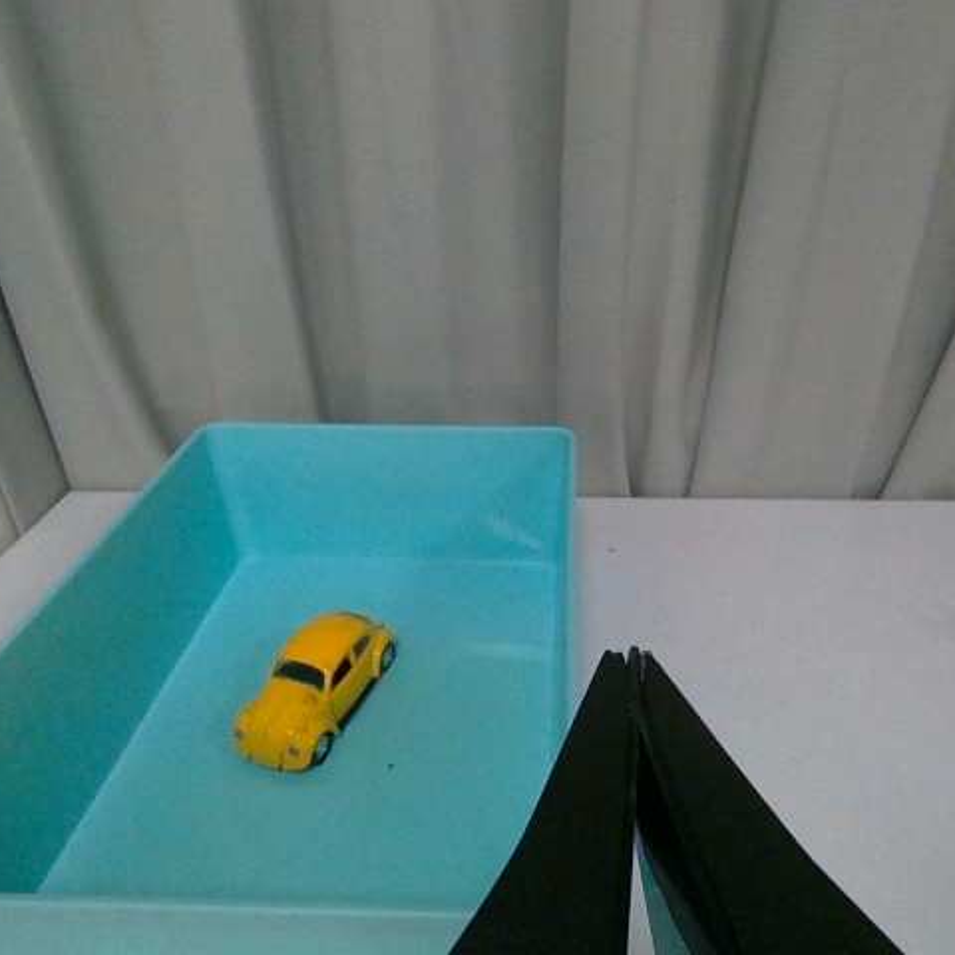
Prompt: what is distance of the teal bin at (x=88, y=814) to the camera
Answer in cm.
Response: 37.5 centimeters

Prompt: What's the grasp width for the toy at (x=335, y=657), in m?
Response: 0.046 meters

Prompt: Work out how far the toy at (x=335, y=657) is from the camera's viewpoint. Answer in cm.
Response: 41.0 centimeters

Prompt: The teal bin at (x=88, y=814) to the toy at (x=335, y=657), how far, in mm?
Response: 134 millimeters

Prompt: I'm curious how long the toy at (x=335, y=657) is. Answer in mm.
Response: 92 millimeters

